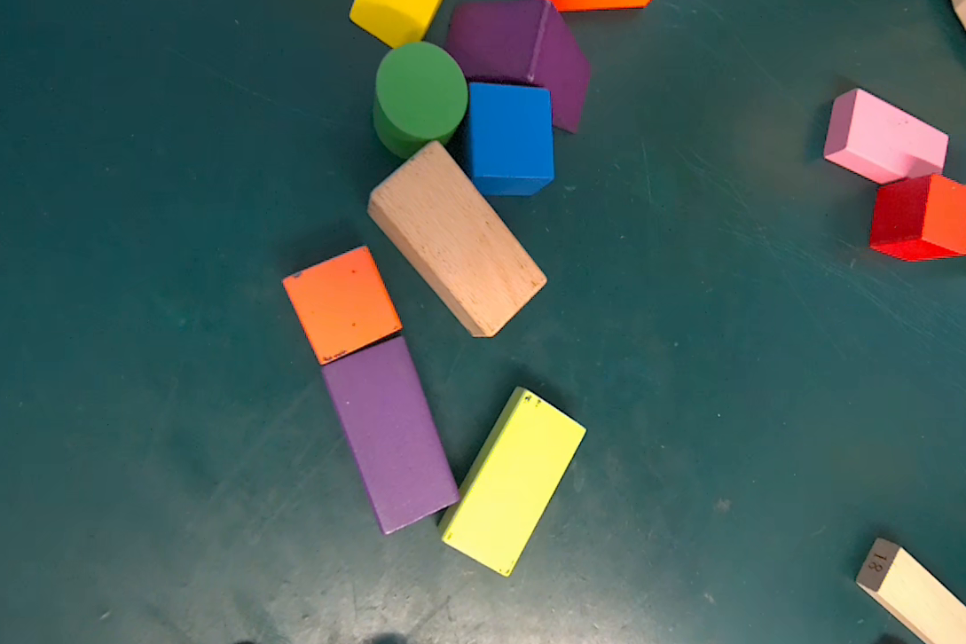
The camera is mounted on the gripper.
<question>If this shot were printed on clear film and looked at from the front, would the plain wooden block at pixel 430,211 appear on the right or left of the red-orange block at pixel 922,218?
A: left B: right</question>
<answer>A</answer>
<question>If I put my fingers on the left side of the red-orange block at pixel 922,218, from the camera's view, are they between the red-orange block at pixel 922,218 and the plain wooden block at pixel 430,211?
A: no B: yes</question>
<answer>B</answer>
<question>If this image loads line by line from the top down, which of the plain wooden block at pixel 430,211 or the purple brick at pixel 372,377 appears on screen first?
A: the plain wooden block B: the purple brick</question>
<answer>A</answer>
